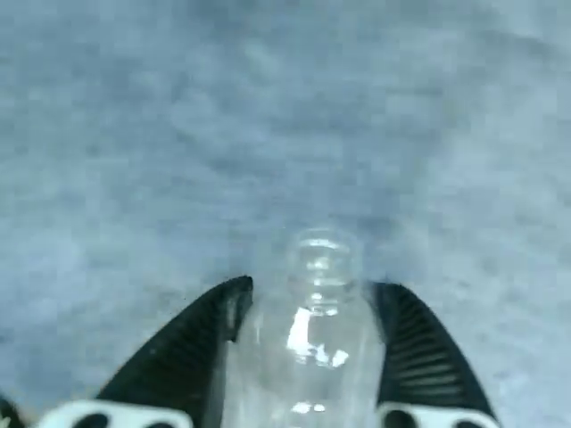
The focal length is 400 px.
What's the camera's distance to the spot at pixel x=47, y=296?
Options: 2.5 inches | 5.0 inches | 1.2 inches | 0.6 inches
5.0 inches
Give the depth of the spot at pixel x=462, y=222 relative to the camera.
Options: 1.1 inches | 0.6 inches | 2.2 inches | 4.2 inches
4.2 inches
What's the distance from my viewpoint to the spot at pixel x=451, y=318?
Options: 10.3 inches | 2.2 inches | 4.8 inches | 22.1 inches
4.8 inches
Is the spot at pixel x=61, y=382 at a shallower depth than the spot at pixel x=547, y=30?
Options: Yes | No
No
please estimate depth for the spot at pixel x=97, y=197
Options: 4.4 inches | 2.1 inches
4.4 inches
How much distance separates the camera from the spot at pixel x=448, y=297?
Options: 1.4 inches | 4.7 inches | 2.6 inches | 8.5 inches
4.7 inches
